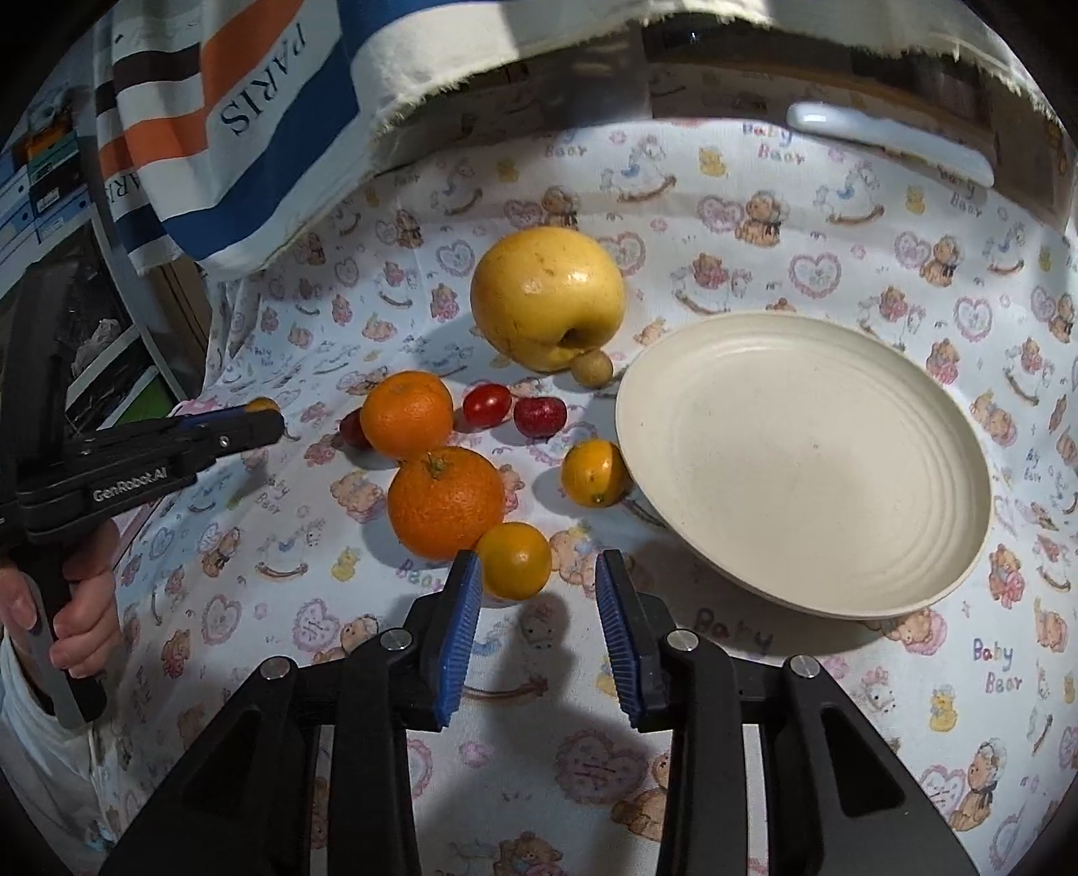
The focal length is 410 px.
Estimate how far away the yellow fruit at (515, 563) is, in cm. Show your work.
Physical size ≈ 2.8 cm
Endpoints: (505, 523), (525, 599)
Size in pixels = sqrt((525 - 505)^2 + (599 - 523)^2) = 79 px
Distance from the camera = focal length * physical size / size in pixels = 410 * 2.8 / 79 = 14.5 cm
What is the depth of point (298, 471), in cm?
23.8
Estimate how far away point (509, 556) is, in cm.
13.9
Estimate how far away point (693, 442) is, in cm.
18.5
